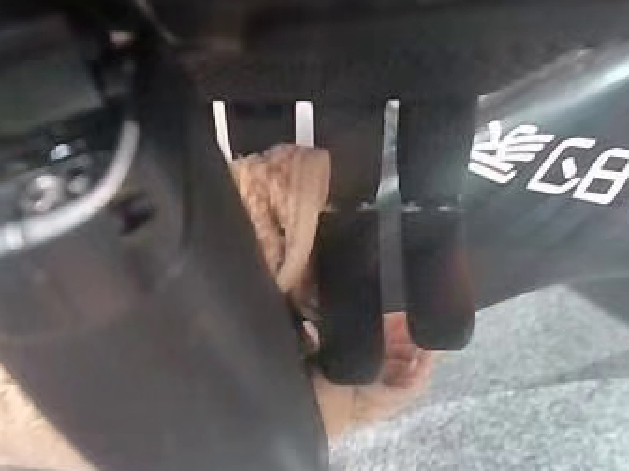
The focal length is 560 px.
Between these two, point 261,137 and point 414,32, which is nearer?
point 414,32

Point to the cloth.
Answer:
(268, 193)

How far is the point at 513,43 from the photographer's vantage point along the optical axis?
64mm

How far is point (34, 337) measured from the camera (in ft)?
0.202

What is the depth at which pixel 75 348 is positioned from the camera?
6.3cm

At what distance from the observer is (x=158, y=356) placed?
0.067m

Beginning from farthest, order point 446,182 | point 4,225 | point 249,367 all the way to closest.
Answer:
1. point 446,182
2. point 249,367
3. point 4,225

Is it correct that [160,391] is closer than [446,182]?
Yes

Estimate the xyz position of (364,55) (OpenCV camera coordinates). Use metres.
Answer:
(0.006, -0.021, 0.065)

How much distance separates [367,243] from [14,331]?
0.204 ft

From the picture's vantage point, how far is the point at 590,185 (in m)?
0.184

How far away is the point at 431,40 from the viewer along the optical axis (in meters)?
0.063

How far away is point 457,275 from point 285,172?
0.040 m

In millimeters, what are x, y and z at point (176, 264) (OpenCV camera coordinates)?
(-16, 3, 63)

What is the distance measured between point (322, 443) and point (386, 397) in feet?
0.065

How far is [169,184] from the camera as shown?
6.0cm

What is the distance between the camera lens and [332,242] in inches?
4.09

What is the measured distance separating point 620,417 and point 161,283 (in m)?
0.477
